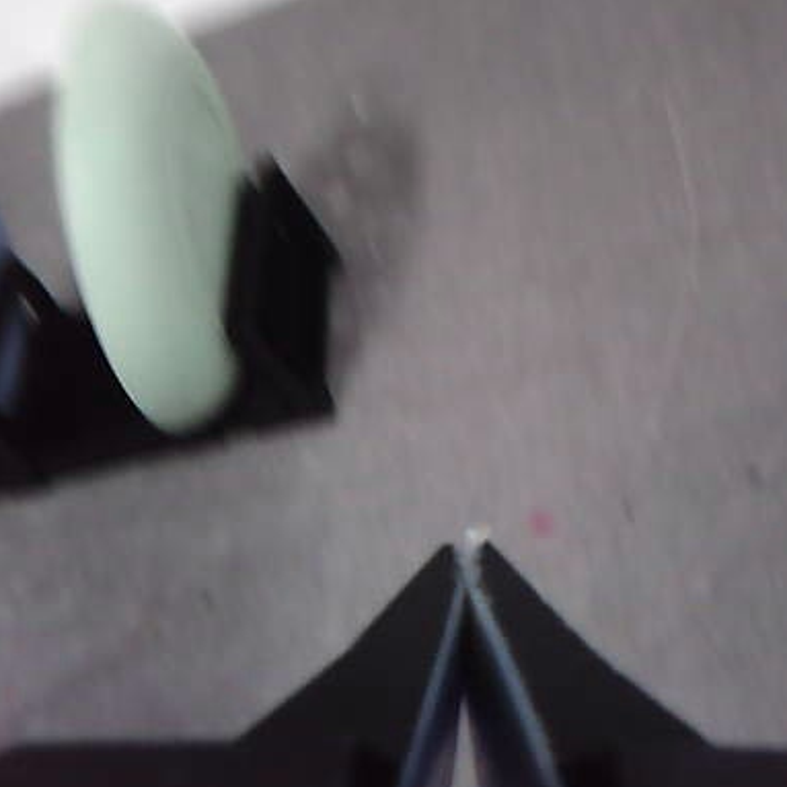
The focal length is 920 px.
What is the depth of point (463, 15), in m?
0.613
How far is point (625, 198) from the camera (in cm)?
47.8
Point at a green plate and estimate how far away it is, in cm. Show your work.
Position in the image: (146, 134)
Edge pixels: (147, 9), (147, 416)
Span in the image = 416 − 9 = 407 px
Actual span ≈ 16.6 cm
Distance from the camera = focal length × actual span / span in the image = 920 × 16.6 / 407 = 37.5 cm
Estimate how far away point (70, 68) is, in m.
0.333
